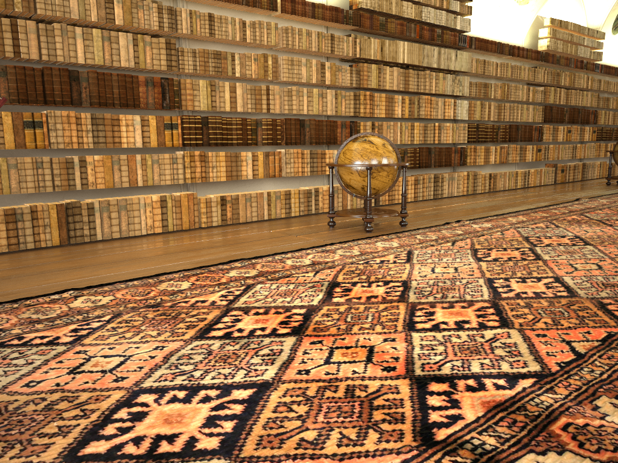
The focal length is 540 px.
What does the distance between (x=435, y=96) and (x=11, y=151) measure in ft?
31.8

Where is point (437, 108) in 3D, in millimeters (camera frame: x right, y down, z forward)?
(2996, -3119, 12442)

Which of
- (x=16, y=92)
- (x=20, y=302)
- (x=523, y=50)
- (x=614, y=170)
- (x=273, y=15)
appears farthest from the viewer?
(x=614, y=170)

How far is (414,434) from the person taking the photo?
2.29 meters

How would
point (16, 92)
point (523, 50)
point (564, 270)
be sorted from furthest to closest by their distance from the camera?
point (523, 50) > point (16, 92) > point (564, 270)

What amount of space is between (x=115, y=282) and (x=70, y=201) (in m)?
2.54

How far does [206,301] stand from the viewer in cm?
434

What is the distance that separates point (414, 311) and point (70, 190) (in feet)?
19.7

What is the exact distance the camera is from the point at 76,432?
236 cm

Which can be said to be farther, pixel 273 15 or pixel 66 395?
pixel 273 15

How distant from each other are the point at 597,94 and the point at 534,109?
428 cm

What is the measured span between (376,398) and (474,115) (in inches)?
478

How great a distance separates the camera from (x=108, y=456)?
2172mm

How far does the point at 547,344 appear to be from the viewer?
10.8 ft

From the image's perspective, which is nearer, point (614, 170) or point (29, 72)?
point (29, 72)

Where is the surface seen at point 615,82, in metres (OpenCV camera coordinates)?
(10.90, -5.68, 19.00)

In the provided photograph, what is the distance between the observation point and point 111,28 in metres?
7.75

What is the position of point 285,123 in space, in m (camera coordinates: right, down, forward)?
(-0.43, -2.14, 9.63)

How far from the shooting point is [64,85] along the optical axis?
7.08 m

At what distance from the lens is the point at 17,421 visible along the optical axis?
2.46 meters

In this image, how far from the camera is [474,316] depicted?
385 centimetres

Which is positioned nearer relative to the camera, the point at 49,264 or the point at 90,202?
the point at 49,264

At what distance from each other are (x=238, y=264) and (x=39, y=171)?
334 centimetres
